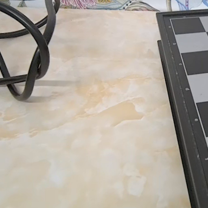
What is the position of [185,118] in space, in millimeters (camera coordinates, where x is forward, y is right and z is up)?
(206, 63, -10)

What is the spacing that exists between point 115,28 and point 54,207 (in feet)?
0.829

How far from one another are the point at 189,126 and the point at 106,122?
93 millimetres

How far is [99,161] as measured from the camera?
0.240 metres

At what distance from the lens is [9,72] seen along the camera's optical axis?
354 millimetres

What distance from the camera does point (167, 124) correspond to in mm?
255

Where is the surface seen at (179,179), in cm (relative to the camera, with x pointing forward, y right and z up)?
(21.0, 5.9, -5.6)

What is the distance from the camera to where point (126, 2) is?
46.6 cm

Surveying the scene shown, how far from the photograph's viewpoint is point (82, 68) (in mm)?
341

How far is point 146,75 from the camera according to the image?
12.34 inches

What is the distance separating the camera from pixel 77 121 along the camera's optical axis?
0.917ft

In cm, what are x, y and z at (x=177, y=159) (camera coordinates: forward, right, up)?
(22.4, 6.2, -4.4)

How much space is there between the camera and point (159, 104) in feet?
0.910

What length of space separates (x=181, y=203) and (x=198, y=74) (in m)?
0.109

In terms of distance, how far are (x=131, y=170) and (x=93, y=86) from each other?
4.57 inches

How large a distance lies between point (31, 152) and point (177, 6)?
0.319 meters

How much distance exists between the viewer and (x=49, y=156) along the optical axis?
0.837 ft
